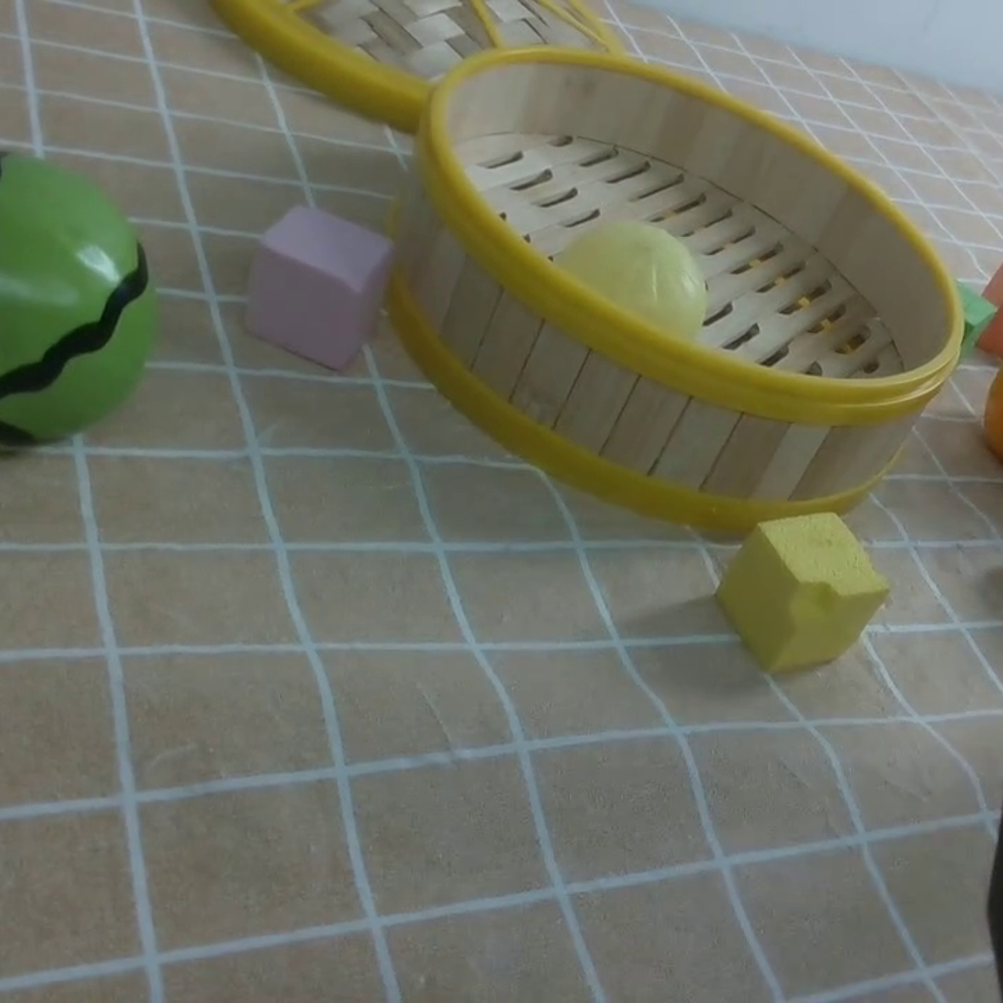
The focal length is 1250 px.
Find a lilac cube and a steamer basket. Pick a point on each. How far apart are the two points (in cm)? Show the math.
Lilac cube: pixel (322, 266), depth ~ 40.3 cm
Steamer basket: pixel (737, 429), depth ~ 41.2 cm
Offset in the image plane ~ 14.4 cm
Depth offset = 41.2 - 40.3 = 0.9 cm
Straight-line distance = sqrt(offset in the image plane**2 + depth offset**2) = sqrt(14.4**2 + 0.9**2) = 14.4 cm
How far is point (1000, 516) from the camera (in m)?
0.523
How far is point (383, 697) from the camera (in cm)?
33.5
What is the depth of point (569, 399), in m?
0.414
